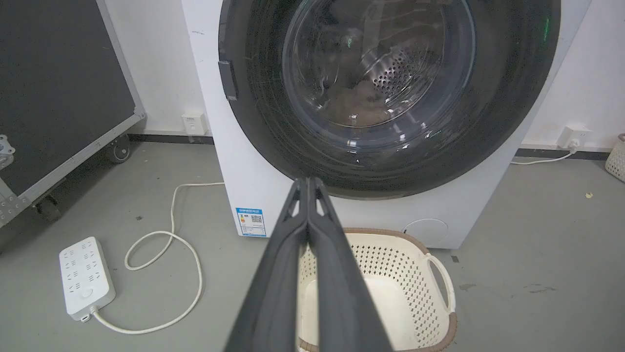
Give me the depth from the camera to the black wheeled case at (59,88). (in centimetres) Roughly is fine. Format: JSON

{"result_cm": 71}

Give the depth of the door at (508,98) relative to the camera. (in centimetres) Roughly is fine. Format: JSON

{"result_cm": 36}

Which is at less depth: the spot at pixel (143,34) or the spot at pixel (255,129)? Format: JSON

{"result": "spot at pixel (255,129)"}

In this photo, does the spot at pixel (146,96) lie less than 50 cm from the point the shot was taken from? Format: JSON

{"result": false}

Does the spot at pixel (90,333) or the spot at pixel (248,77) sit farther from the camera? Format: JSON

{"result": "spot at pixel (90,333)"}

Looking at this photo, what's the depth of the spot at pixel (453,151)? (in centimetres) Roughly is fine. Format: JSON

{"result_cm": 42}

